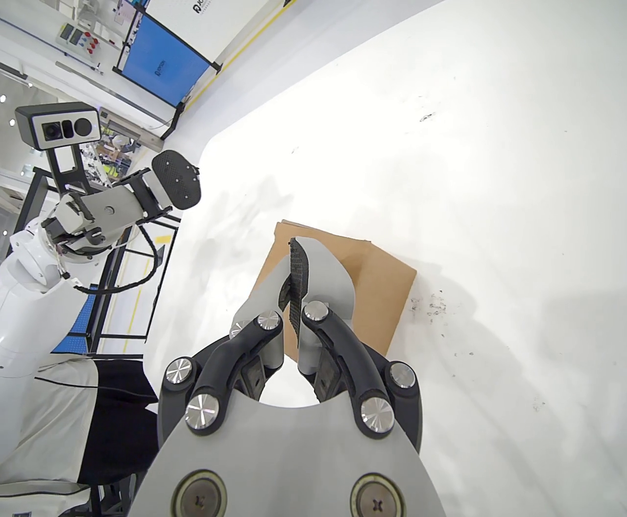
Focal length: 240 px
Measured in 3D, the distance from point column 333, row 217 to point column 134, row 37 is 344.5 cm.
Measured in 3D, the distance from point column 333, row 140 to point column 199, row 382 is 30.0 cm.
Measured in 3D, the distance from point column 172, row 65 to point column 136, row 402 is 328.9 cm.
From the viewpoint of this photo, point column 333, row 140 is 29.3 cm away.
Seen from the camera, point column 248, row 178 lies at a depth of 42.5 cm.
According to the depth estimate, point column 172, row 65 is 251.7 cm from the camera.
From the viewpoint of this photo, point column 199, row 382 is 6.4 cm away.
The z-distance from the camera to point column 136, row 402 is 66.8 cm.
